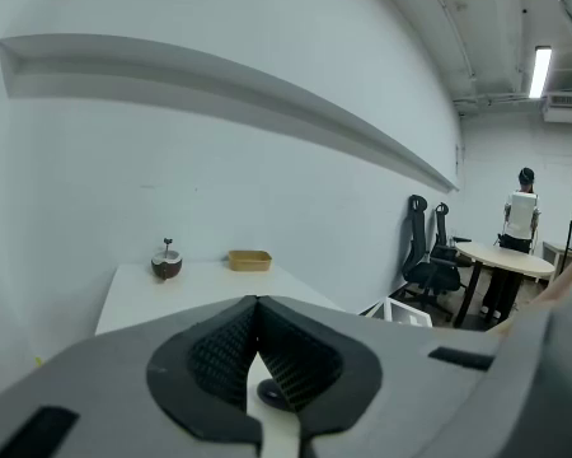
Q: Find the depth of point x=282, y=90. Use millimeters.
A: 718
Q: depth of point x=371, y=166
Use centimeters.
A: 136.9
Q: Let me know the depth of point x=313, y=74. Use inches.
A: 28.1
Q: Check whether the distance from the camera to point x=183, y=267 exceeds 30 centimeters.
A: Yes.
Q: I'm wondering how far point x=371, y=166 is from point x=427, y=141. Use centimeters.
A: 110.1
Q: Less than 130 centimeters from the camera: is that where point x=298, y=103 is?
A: Yes.
